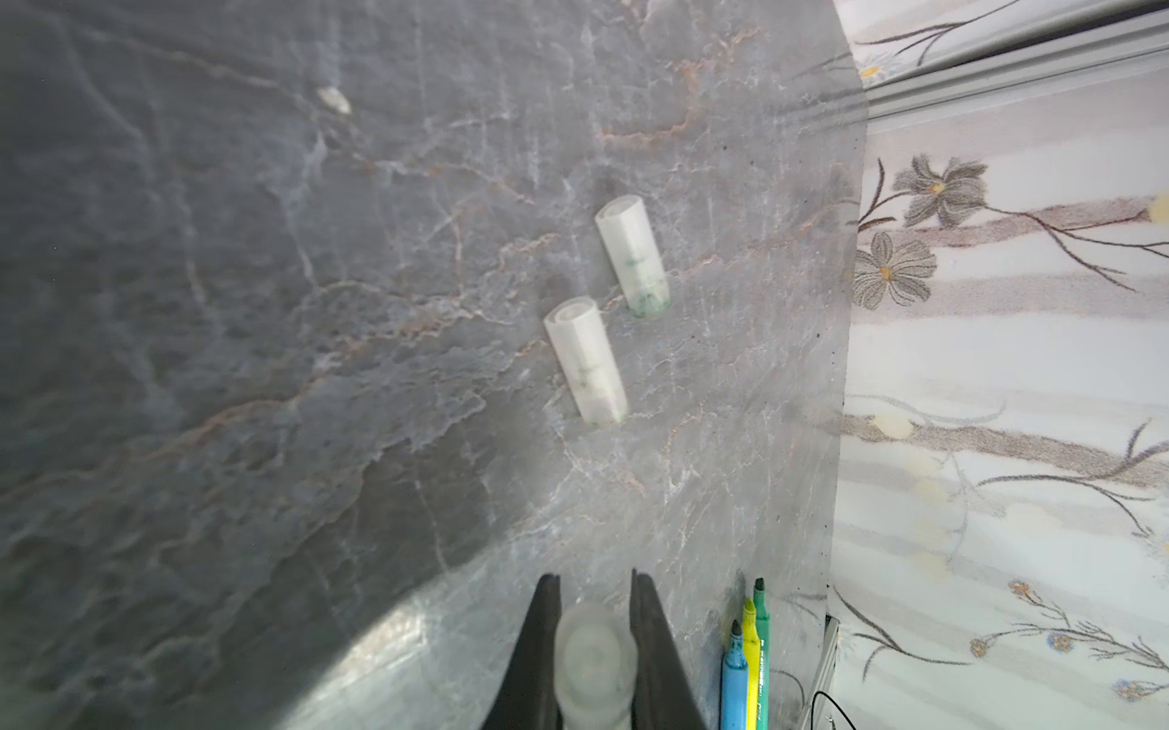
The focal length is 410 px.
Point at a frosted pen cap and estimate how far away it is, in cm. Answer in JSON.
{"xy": [623, 221], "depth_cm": 12.3}
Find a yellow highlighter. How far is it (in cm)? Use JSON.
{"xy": [749, 606], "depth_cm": 26.8}
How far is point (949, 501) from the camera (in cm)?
55.7
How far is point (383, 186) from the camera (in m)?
0.08
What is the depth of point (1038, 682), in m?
0.52
